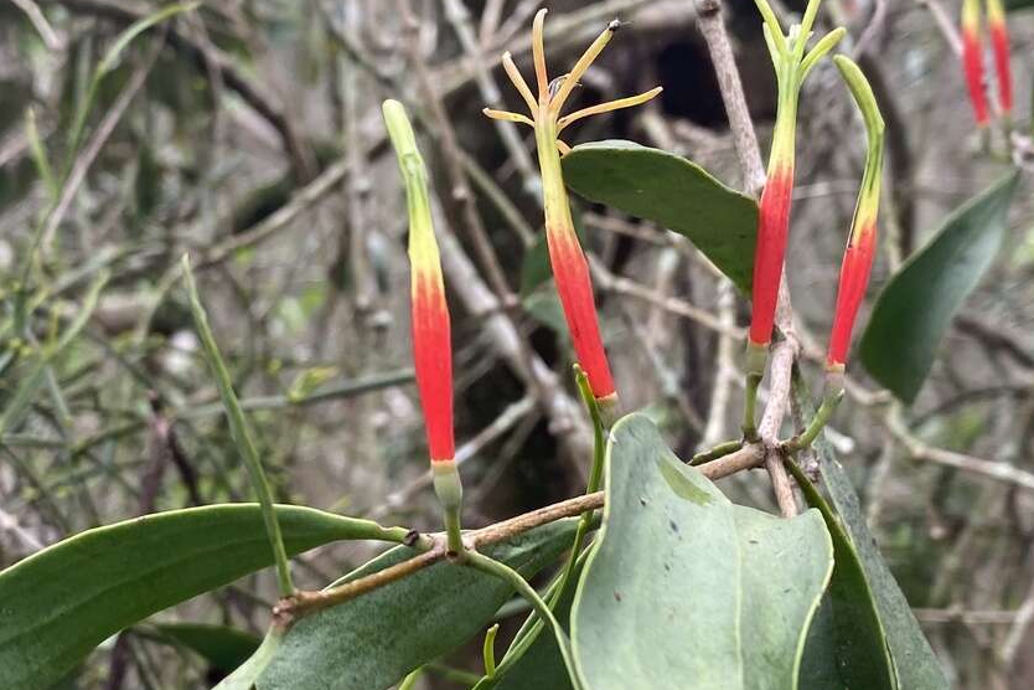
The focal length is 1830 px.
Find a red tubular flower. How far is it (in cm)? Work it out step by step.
Pixel: (428, 320)
Edges: (398, 107), (454, 544)
Span in pixels = √((454 − 398)² + (544 − 107)²) = 441 px
True span ≈ 4.4 cm
Distance from the camera = focal length × true span ÷ span in pixels = 1830 × 4.4 ÷ 441 = 18.3 cm
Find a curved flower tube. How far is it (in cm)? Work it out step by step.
Pixel: (556, 192)
Edges: (546, 10), (596, 401)
Span in pixels = √((596 − 546)² + (401 − 10)²) = 394 px
True span ≈ 4.0 cm
Distance from the camera = focal length × true span ÷ span in pixels = 1830 × 4.0 ÷ 394 = 18.6 cm
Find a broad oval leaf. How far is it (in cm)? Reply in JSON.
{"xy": [22, 638], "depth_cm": 18.5}
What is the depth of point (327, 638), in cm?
19.2
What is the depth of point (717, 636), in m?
0.16
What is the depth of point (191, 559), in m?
0.19
